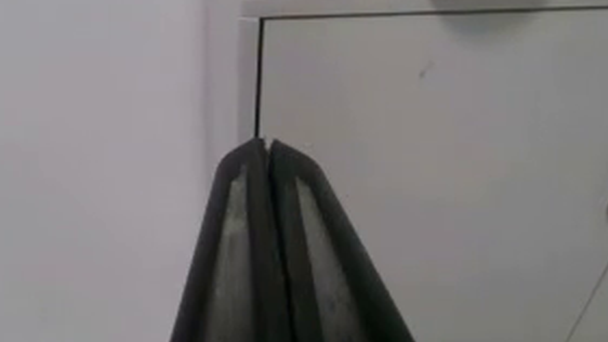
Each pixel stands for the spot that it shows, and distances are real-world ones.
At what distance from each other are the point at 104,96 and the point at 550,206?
0.36m

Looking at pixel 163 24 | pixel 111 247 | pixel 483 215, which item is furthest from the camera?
pixel 111 247

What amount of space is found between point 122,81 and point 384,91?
0.31 metres

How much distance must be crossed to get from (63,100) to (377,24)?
1.176 ft

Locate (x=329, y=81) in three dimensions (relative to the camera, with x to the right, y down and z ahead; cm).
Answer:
(1.0, -3.8, 30.6)

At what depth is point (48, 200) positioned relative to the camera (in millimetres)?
630

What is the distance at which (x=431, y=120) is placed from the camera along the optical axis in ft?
1.10

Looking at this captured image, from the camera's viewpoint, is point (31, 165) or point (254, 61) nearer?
point (254, 61)

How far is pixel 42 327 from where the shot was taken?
74.4 cm

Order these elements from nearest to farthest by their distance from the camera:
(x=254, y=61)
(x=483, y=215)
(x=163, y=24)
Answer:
(x=254, y=61), (x=483, y=215), (x=163, y=24)

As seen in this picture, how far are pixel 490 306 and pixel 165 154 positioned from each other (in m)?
0.31

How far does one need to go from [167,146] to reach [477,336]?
0.30 m

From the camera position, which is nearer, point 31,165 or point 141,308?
point 31,165

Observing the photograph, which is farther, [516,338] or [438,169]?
[516,338]

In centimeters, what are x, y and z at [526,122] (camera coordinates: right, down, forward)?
(10.3, -2.3, 34.8)

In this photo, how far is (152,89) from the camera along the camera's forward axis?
57.6cm

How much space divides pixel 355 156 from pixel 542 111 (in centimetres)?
8.9

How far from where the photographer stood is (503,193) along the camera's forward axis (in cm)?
37.7

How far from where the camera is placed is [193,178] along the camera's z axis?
25.27 inches

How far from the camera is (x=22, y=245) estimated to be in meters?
0.66

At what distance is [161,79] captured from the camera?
57.1 cm

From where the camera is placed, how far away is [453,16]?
29.9 centimetres

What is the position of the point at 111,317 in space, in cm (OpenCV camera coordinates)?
(-21.5, 16.2, 75.3)
